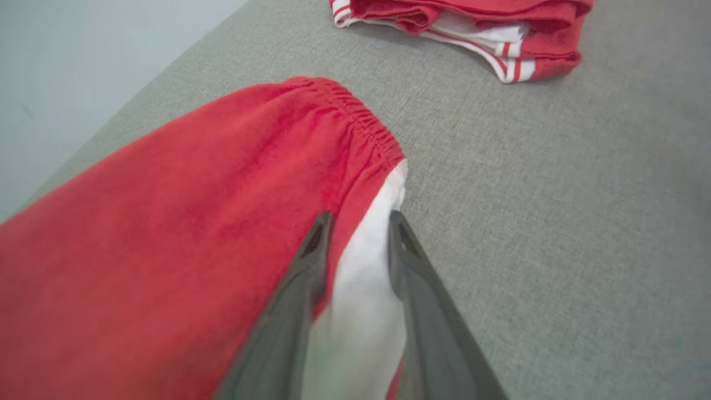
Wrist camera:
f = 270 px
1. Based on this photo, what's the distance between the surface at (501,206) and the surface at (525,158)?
3.5 cm
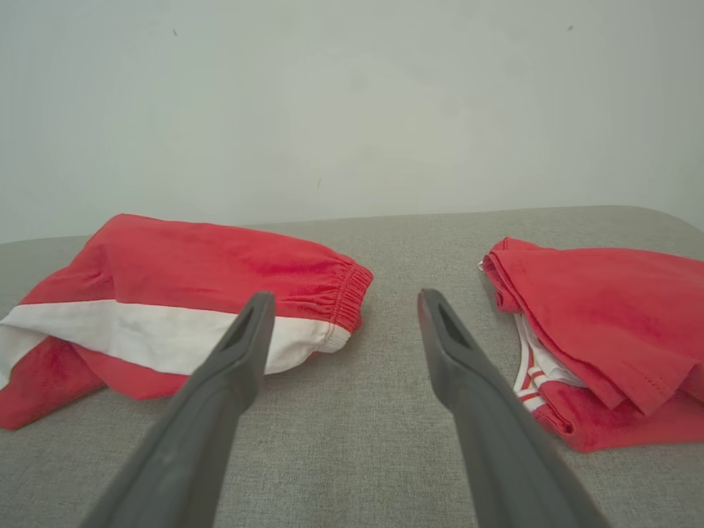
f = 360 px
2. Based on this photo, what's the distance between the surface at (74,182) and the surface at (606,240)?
85.9 cm
